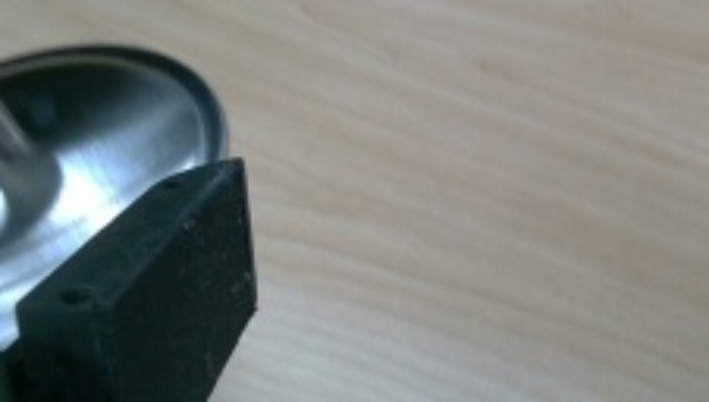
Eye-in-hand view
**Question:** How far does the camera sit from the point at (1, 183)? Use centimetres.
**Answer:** 26.1 centimetres

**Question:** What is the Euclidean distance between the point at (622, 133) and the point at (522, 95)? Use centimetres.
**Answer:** 4.2 centimetres

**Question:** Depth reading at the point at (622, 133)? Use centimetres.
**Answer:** 24.3 centimetres

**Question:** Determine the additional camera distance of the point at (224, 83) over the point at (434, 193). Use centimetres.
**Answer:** 5.3 centimetres

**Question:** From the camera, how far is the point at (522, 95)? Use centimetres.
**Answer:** 26.3 centimetres

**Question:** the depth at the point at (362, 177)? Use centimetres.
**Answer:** 24.9 centimetres

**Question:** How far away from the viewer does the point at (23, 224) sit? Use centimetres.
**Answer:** 25.5 centimetres

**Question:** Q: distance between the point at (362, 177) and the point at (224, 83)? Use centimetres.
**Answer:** 8.2 centimetres

